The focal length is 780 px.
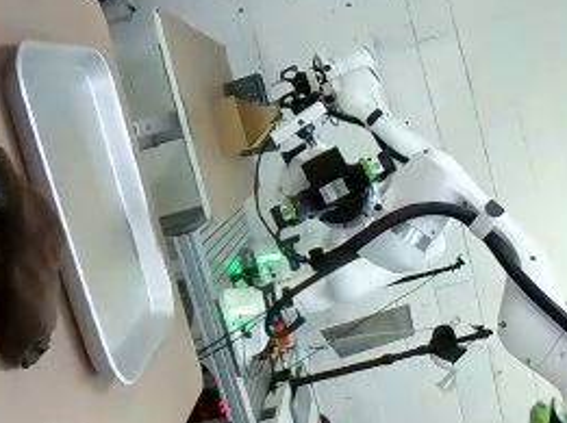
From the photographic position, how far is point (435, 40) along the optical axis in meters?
3.719

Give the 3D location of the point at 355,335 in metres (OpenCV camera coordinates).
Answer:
(0.292, 0.501, 3.140)

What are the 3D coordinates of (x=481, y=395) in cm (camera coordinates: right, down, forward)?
(97.0, 89.7, 367.8)

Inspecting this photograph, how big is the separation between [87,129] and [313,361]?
7.611ft

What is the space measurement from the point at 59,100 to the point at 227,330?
148.5 cm

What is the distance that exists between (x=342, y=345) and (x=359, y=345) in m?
0.071

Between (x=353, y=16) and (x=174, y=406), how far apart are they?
3.064m

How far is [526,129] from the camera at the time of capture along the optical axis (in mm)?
3702

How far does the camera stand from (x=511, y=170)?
3.740 meters

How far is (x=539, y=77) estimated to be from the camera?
366.2 centimetres

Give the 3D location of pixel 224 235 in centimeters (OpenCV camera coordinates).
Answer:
(-20.1, 8.1, 268.0)

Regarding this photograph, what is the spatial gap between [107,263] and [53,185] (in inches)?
7.50

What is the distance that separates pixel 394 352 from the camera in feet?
9.800

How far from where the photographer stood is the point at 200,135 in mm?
2364

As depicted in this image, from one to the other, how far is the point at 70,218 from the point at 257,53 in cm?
316.2

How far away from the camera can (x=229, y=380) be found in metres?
2.257

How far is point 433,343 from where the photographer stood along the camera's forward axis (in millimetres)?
2748

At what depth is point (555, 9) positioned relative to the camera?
11.850 feet
